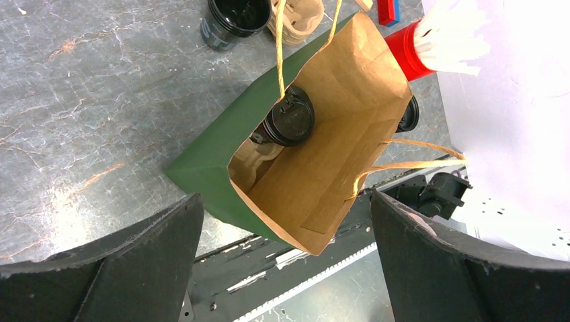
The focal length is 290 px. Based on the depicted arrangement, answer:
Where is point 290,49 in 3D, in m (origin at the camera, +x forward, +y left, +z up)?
(0.563, -0.002, 0.218)

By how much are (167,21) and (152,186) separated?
25.5 centimetres

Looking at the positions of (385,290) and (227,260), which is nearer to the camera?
(227,260)

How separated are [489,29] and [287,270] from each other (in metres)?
0.760

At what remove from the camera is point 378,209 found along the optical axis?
136 millimetres

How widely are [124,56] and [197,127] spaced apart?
14.2 centimetres

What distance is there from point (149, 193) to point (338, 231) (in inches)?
14.25

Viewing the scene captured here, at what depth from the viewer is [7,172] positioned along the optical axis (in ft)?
1.124

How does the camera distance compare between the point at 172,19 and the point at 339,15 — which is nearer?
the point at 172,19

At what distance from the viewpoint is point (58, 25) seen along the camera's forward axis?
0.377 metres

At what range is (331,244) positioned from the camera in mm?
578

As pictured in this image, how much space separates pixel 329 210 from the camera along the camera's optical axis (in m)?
0.278

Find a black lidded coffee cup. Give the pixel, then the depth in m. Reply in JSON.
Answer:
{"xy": [289, 117], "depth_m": 0.407}

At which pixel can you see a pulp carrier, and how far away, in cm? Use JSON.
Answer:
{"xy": [259, 151], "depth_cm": 47.0}

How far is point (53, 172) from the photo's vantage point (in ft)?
1.195

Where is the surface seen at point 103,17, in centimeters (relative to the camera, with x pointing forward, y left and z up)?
(40.4, 26.2, 20.3)

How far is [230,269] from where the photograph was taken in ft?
1.550

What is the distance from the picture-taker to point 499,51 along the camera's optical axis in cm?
71.7

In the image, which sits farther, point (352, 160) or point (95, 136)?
point (95, 136)
